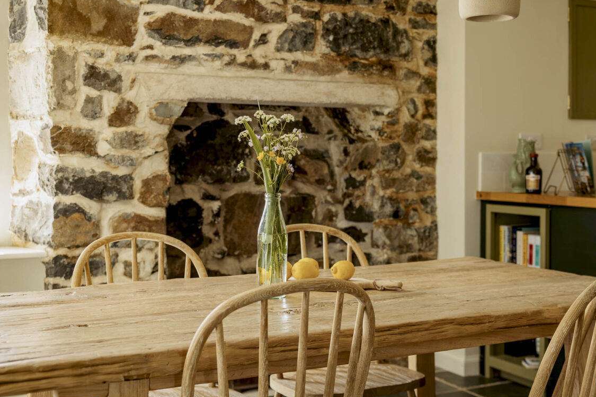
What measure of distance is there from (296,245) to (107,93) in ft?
4.46

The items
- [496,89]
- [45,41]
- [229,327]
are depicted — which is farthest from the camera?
[496,89]

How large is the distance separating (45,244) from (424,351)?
7.35ft

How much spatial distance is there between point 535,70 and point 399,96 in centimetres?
77

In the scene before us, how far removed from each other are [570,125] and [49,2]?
274 centimetres

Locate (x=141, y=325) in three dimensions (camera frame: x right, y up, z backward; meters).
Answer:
(-0.35, -0.29, -1.80)

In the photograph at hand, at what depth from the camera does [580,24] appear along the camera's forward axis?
4255 millimetres

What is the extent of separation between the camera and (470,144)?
159 inches

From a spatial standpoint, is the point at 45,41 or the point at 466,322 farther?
the point at 45,41

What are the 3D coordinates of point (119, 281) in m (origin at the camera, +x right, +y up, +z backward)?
(-0.79, -0.37, -3.58)

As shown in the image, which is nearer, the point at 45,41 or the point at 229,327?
the point at 229,327

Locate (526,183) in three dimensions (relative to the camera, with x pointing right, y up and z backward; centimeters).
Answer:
(117, 8, -391)

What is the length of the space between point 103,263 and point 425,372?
1606 millimetres

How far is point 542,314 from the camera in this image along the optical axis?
1.96m

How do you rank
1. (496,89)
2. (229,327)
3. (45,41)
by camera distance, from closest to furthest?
(229,327), (45,41), (496,89)

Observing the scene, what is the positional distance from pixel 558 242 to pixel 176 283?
200 centimetres

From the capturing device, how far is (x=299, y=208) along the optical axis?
4.30 m

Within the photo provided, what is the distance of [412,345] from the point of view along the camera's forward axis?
184 centimetres

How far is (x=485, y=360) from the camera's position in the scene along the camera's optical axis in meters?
4.02

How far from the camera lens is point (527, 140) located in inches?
159

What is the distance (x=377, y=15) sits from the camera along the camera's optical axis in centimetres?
407

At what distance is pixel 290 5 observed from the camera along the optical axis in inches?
153

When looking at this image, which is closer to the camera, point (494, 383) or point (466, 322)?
point (466, 322)
